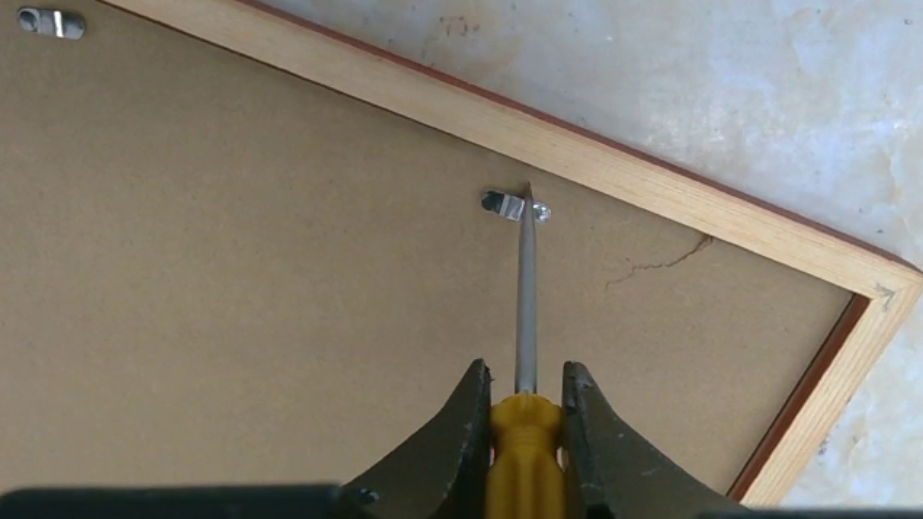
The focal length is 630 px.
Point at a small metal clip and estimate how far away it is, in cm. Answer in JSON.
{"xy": [51, 22], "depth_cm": 19.9}
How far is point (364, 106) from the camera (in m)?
0.204
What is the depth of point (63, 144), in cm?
21.5
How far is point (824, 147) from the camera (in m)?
0.207
